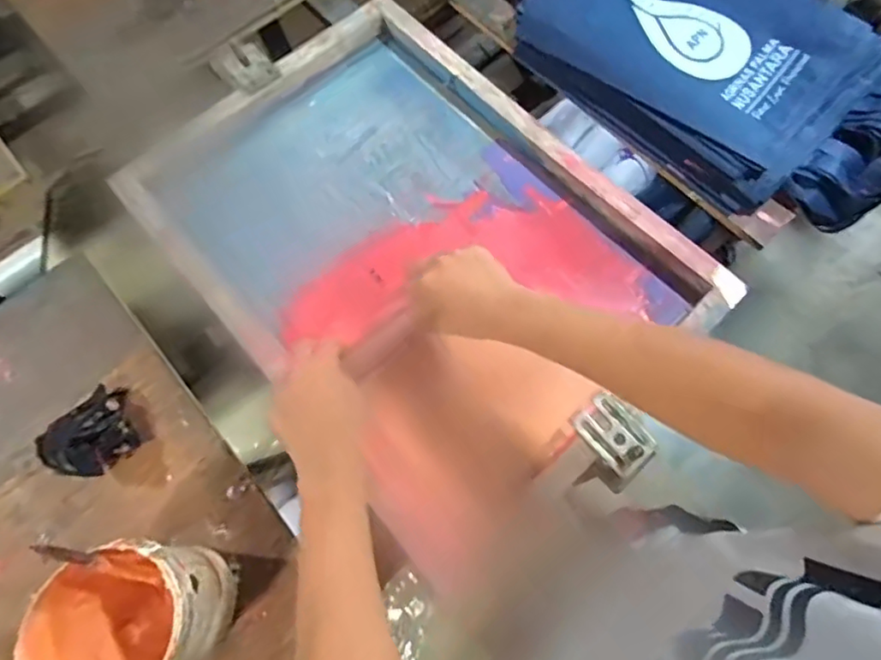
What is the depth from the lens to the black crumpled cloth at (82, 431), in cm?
60.6
